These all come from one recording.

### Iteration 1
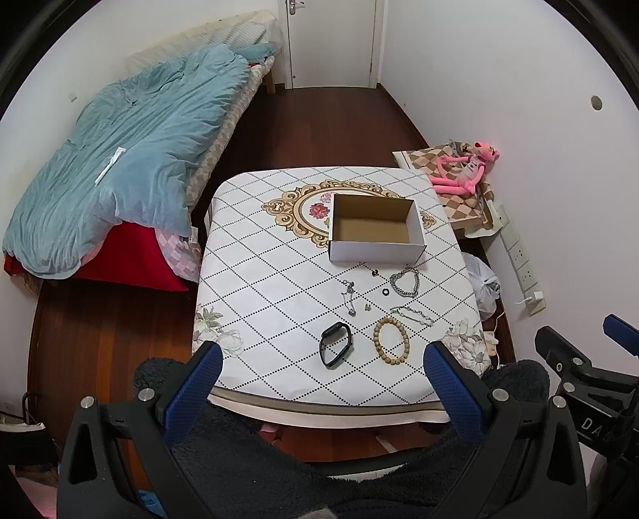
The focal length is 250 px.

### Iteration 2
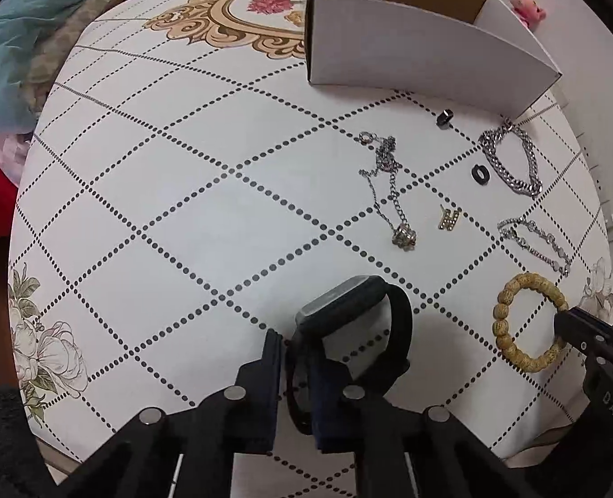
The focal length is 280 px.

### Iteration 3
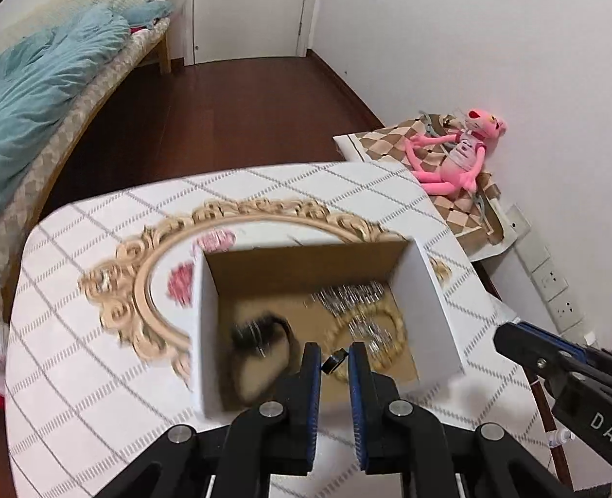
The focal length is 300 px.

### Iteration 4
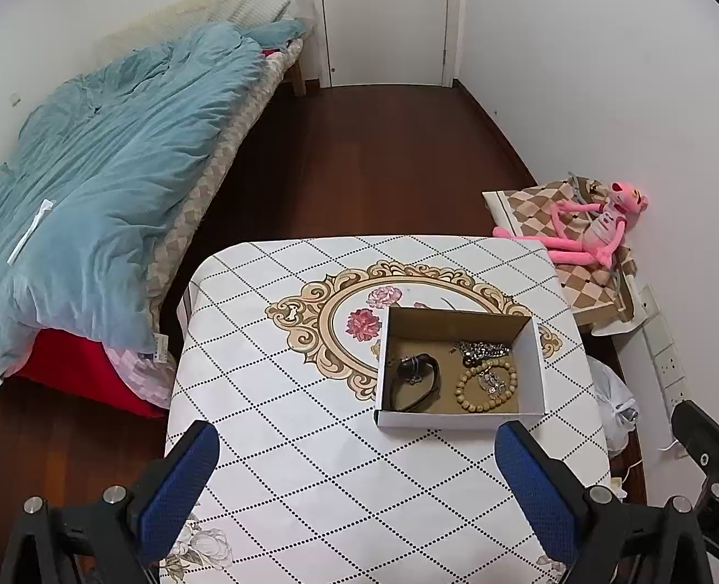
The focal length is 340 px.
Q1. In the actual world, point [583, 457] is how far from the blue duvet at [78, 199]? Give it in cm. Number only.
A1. 83.9

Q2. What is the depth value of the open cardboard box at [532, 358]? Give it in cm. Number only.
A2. 34.3

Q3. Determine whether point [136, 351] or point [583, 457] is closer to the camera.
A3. point [583, 457]

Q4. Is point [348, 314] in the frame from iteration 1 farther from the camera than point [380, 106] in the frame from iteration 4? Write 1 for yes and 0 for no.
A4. 0

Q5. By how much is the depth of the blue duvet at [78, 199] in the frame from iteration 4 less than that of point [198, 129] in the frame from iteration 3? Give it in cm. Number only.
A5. 83.2

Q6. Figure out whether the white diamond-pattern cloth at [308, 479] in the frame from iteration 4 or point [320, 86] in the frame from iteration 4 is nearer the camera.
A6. white diamond-pattern cloth at [308, 479] in the frame from iteration 4

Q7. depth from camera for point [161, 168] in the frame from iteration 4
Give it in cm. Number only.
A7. 54.2

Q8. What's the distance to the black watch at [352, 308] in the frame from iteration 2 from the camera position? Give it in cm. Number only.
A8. 11.4

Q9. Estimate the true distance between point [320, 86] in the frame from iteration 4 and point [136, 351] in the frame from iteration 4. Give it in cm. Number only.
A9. 226.2

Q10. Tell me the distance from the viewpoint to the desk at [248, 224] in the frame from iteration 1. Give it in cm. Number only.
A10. 53.6

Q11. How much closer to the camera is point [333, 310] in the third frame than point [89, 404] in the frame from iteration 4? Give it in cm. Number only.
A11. 53.0

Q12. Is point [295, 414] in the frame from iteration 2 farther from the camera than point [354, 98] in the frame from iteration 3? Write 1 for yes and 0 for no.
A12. 0

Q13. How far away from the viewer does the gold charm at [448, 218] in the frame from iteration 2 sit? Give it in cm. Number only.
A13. 14.4

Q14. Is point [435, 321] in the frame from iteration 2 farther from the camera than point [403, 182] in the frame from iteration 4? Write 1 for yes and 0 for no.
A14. 0

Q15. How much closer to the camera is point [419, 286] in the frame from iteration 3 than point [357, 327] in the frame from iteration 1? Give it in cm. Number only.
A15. 18.9

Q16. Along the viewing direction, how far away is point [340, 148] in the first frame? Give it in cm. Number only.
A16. 139.5

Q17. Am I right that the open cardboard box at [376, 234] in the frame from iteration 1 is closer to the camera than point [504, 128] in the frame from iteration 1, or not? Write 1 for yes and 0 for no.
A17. 1

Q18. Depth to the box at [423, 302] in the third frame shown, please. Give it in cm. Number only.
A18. 23.0

